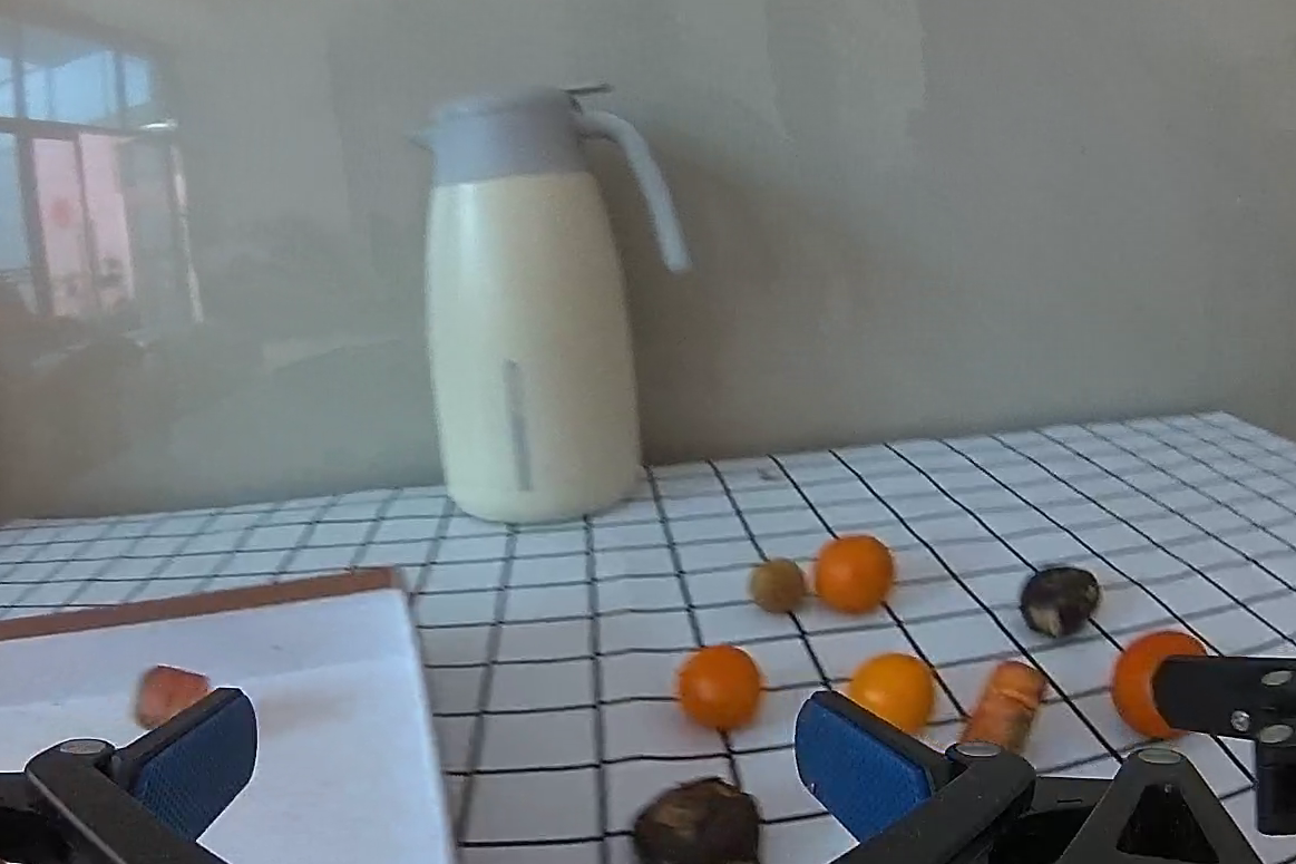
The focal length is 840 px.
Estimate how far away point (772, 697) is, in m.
0.320
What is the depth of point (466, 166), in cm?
48.6
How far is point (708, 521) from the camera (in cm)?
50.8
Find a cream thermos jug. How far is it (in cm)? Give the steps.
Location: (530, 352)
Edge pixels: (550, 89), (565, 518)
Apparent size = sqrt((565 - 550)**2 + (518 - 89)**2) = 429 px
Physical size ~ 27.2 cm
Depth = focal length * physical size / apparent size = 840 * 27.2 / 429 = 53.3 cm
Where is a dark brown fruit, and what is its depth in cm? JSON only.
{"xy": [704, 826], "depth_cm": 22.6}
